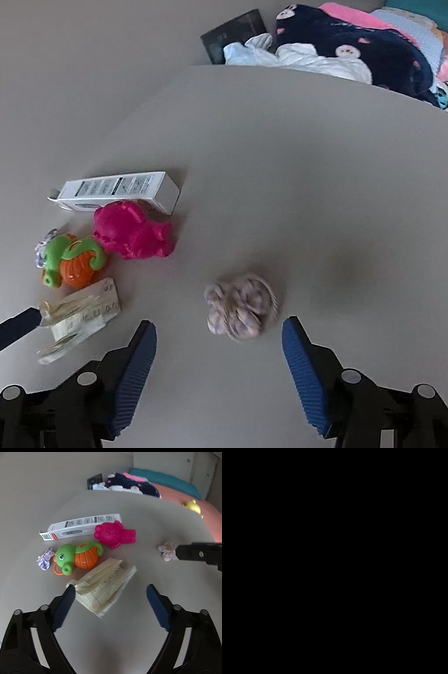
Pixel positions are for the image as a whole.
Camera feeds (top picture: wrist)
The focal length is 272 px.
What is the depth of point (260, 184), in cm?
20.4
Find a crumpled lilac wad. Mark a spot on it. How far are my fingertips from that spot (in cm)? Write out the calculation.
Where the fingertips would meet: pixel (219, 332), depth ~ 12.9 cm
Crumpled lilac wad: pixel (238, 306), depth ~ 15.5 cm
Forward = object depth - fingertip depth = 15.5 - 12.9 = 2.6 cm
Right of the fingertips ~ 1.1 cm
Down from the fingertips ~ -0.8 cm
Total distance = sqrt(forward**2 + right**2 + down**2) = sqrt(2.6**2 + 1.1**2 + (-0.8)**2) = 2.9 cm
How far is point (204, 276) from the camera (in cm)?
18.3
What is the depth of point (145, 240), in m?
0.18
